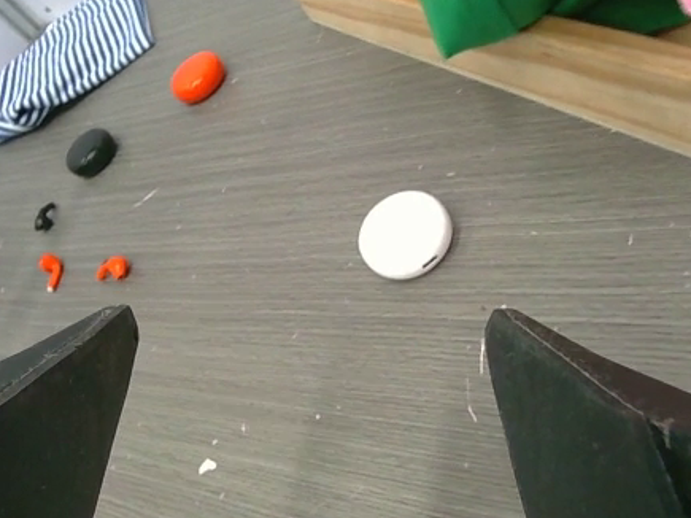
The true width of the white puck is 48 millimeters.
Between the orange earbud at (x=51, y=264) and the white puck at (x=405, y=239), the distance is 312 millimeters.
